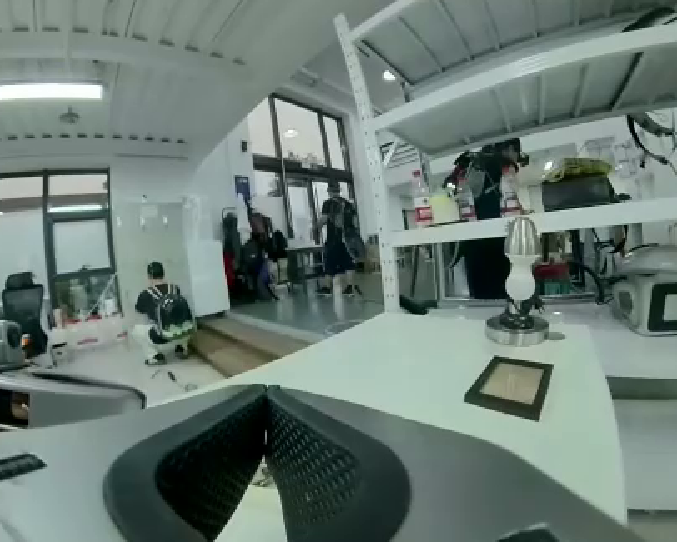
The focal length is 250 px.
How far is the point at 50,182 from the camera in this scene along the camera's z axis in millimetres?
1790

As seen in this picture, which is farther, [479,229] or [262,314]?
[262,314]

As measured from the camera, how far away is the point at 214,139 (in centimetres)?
272.2

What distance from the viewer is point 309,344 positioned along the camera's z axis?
6.842 feet

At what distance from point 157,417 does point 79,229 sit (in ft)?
12.982

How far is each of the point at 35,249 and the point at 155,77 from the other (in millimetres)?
2678

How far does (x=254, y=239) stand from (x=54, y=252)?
284.8cm

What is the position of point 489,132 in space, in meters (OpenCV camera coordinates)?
(0.726, -0.611, 1.043)

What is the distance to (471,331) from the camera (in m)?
0.640

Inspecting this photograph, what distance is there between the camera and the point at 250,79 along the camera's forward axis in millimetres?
1927

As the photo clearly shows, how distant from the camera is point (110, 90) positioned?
1.433m

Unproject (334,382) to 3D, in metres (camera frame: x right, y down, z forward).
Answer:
(-0.002, 0.206, 0.451)

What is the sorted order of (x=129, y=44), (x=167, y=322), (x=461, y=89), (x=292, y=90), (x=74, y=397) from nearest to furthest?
(x=74, y=397)
(x=461, y=89)
(x=129, y=44)
(x=167, y=322)
(x=292, y=90)

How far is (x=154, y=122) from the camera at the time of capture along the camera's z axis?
225.2 centimetres

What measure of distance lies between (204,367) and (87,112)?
10.253 feet

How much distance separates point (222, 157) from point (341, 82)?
3735 mm

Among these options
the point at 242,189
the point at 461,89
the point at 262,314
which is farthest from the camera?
the point at 242,189

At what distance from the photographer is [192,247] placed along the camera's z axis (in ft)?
9.367

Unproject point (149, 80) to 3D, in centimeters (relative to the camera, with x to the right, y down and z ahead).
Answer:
(-172.6, -189.6, 158.9)

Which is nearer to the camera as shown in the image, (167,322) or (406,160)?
(167,322)

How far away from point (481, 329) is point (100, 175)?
4.247 m

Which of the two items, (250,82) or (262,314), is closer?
(250,82)

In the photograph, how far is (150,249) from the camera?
2.464 metres
